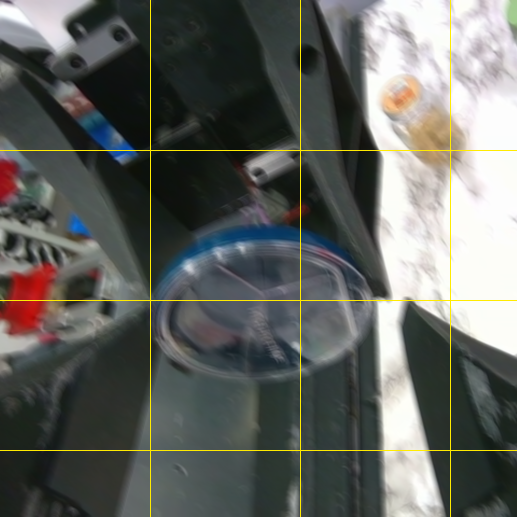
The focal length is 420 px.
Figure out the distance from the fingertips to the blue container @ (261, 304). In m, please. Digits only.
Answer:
0.010
